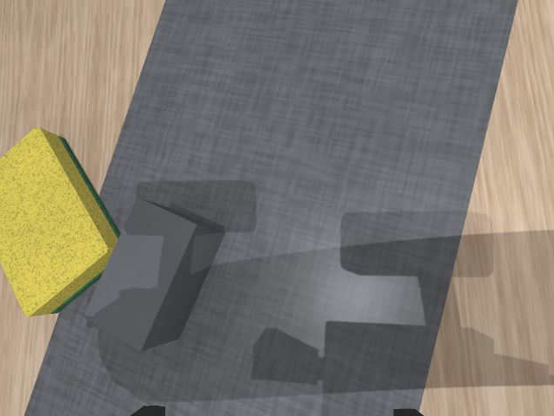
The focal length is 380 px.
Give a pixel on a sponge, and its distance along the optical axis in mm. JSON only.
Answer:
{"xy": [44, 222], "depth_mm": 258}

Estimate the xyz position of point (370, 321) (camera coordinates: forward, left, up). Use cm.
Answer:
(22.1, -5.4, -6.6)

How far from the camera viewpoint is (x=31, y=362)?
273mm

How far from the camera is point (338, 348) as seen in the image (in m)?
0.223

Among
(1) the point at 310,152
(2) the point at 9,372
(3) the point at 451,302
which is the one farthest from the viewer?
(2) the point at 9,372

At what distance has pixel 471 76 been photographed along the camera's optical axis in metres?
0.230

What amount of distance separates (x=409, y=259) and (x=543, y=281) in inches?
2.71

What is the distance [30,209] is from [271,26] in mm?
210

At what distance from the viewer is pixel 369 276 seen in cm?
22.6

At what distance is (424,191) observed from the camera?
226 mm

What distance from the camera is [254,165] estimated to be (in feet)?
0.838

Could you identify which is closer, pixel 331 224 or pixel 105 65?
pixel 331 224

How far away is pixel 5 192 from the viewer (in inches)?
10.65

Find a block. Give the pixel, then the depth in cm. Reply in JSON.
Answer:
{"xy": [153, 276], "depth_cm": 21.3}

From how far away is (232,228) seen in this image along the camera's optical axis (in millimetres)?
252

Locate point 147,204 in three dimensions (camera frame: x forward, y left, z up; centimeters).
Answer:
(22.2, 7.5, 0.2)

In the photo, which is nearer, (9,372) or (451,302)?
(451,302)

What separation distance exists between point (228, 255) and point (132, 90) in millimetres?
150

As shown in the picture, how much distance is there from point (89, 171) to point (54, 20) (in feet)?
0.470
